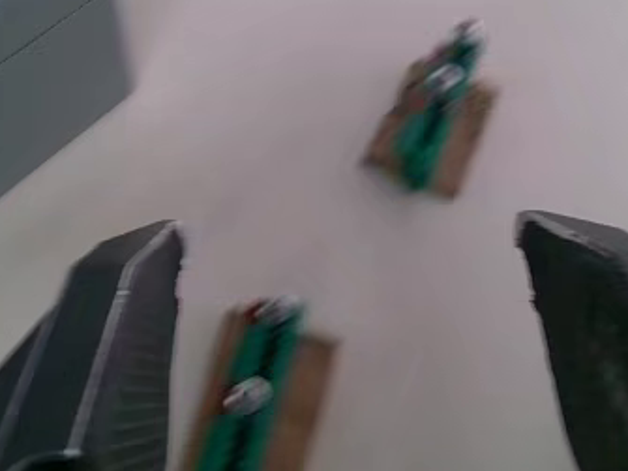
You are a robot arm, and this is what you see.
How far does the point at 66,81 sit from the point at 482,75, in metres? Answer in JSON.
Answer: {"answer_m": 0.118}
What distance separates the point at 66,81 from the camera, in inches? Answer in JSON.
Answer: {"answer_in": 7.2}
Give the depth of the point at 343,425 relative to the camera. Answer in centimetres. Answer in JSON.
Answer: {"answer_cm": 17.0}
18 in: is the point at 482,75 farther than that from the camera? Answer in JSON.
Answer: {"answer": false}
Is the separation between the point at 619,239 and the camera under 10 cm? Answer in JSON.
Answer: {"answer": true}
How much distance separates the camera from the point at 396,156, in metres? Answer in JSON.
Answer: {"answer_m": 0.196}
